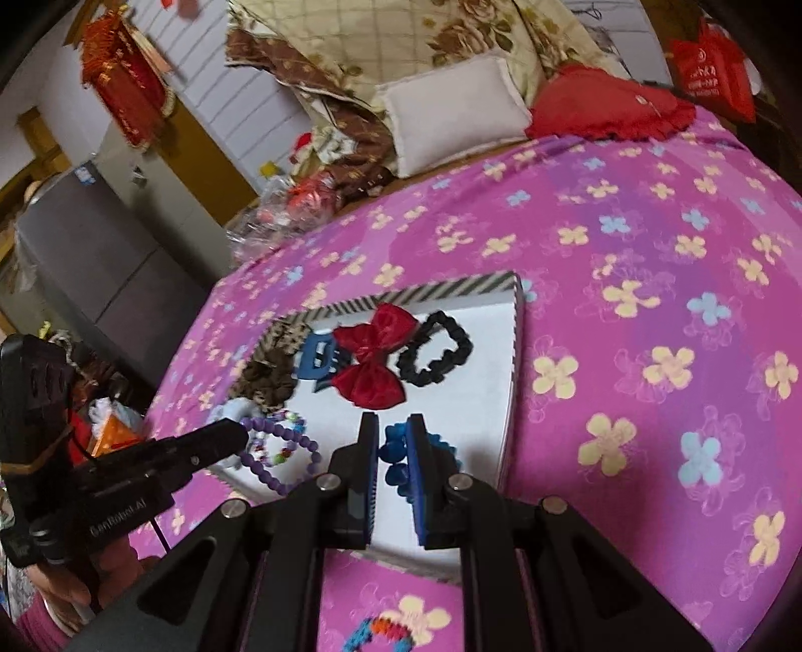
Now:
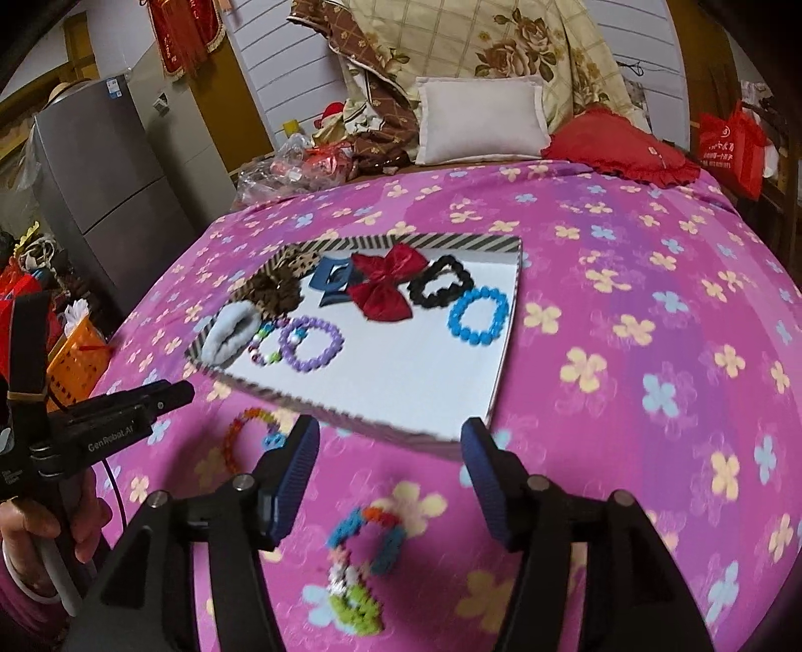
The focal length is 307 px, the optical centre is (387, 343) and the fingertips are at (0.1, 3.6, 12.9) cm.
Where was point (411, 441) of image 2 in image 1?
[413, 566]
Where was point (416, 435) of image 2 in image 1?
[418, 561]
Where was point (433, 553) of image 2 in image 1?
out of view
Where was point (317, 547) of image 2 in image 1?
[338, 649]
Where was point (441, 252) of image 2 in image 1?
[429, 306]
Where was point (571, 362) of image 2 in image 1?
[592, 436]
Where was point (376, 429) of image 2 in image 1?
[379, 554]
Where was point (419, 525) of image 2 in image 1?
[425, 636]
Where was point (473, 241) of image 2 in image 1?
[461, 287]
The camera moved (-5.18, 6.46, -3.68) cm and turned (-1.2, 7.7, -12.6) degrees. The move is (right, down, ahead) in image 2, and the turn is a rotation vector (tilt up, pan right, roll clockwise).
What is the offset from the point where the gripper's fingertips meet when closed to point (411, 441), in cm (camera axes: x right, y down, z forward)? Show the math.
In image 1: (413, 566)
Lens distortion: too large to triangulate
Depth by eye: about 18.1 cm
Right of the camera: about 1.5 cm
Down from the camera: about 6.0 cm
From the fingertips = (right, down, depth) - fingertips = (1.5, 6.0, 18.1) - (0.1, 3.6, 12.9) = (1.4, 2.4, 5.2) cm
Between the fingers? no
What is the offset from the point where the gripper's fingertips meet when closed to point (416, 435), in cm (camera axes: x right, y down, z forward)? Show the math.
In image 1: (418, 561)
Lens distortion: too large to triangulate
Depth by eye: about 17.0 cm
Right of the camera: about 1.7 cm
Down from the camera: about 5.3 cm
From the fingertips = (right, down, depth) - fingertips = (1.7, 5.3, 17.0) - (0.1, 3.6, 12.9) = (1.6, 1.7, 4.1) cm
Between the fingers? no
